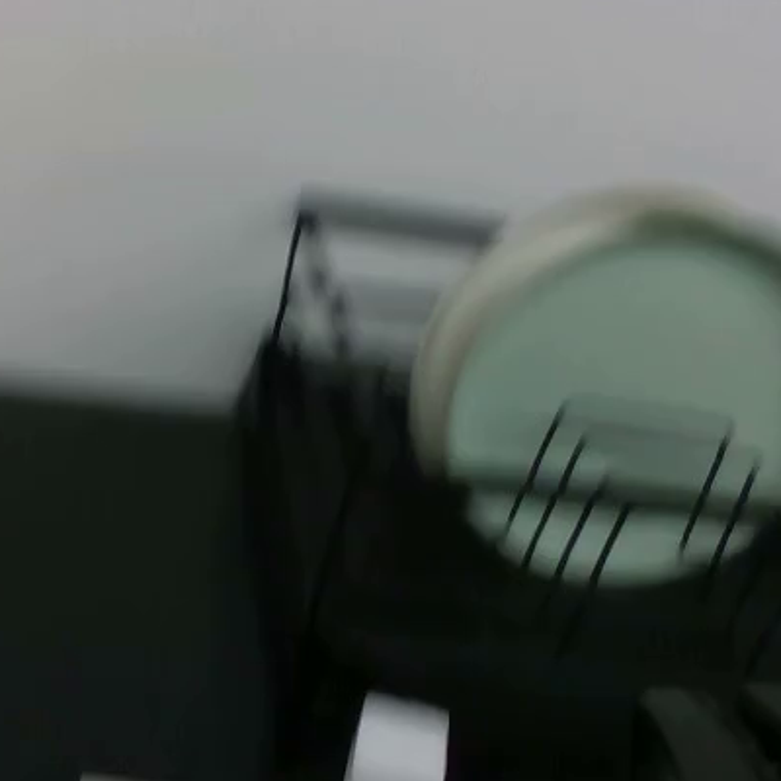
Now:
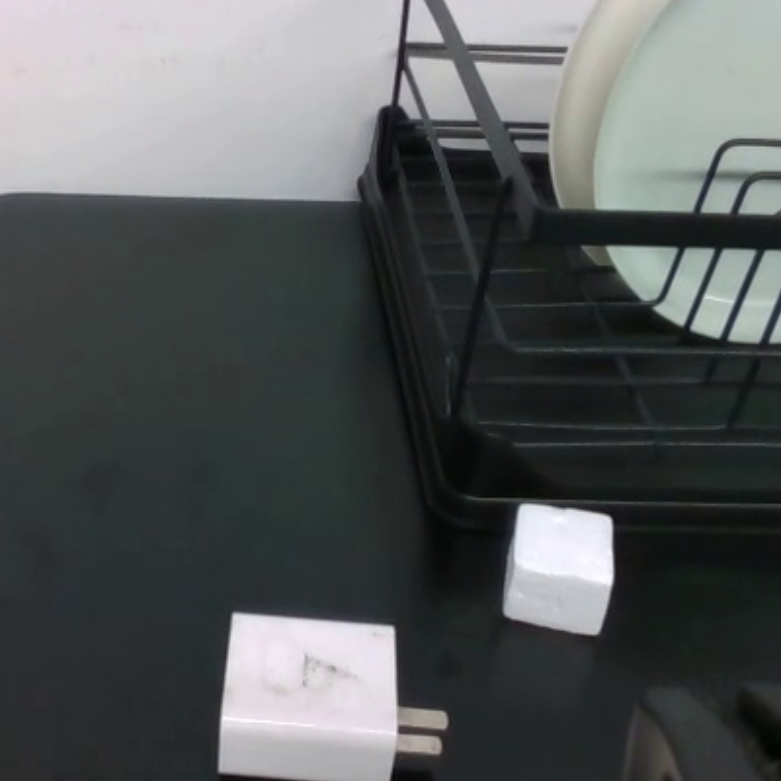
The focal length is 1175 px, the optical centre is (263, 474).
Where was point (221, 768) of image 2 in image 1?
out of view
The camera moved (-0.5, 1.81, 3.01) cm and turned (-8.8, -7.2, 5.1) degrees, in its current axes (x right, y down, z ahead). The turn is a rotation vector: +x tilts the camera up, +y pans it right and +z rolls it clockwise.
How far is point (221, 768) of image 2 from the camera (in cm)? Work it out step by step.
In image 1: out of view, so can't triangulate
Estimated depth ≈ 36.6 cm
